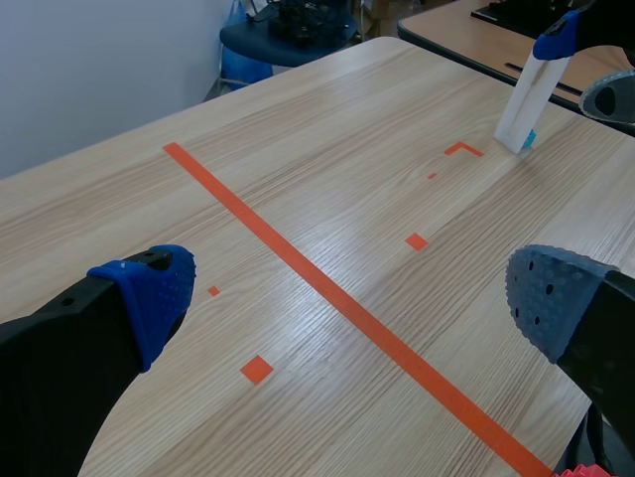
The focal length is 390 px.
- Which is closest to the camera between the point at column 537, row 415 and the point at column 468, row 236?
= point at column 537, row 415
- Say the depth of the point at column 274, row 178. Measure in inches.
= 17.4
- Nearer to camera: the point at column 605, row 221, or the point at column 398, row 314?
= point at column 398, row 314
- What's the depth of the point at column 73, row 261 in this frame? Measure in inches.
= 14.2
- The point at column 398, row 314 to the point at column 73, row 261, how far? Measure in inches.
= 11.9
- Tell me the distance between the camera and the point at column 203, row 211. Measure in inches.
= 16.0
